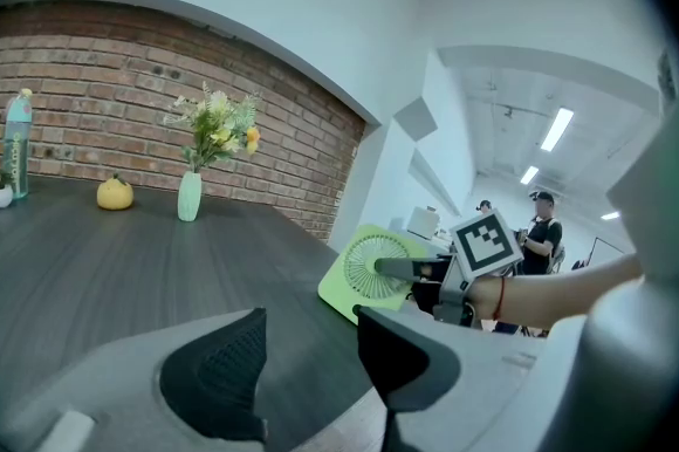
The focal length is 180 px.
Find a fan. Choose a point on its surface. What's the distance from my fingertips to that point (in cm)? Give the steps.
Where the fingertips would meet: pixel (330, 302), depth ~ 11.0 cm
Fan: pixel (351, 281), depth ~ 28.4 cm
Ahead = object depth - fingertip depth = 28.4 - 11.0 = 17.4 cm
Right of the fingertips ~ 4.9 cm
Down from the fingertips ~ 4.7 cm
Distance = sqrt(ahead**2 + right**2 + down**2) = sqrt(17.4**2 + 4.9**2 + 4.7**2) = 18.7 cm
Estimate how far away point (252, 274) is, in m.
0.301
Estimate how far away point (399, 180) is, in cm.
123.9
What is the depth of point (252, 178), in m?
0.789
